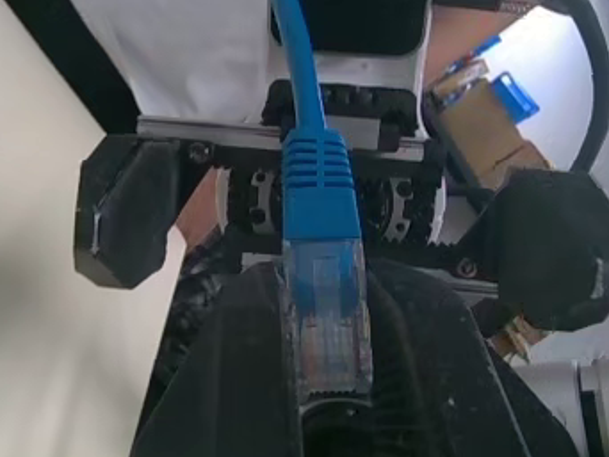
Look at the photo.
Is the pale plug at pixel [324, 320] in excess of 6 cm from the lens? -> Yes.
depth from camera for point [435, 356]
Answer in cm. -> 7.2 cm.
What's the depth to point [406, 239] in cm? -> 18.9 cm.
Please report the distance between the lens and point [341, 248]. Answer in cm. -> 9.8 cm.
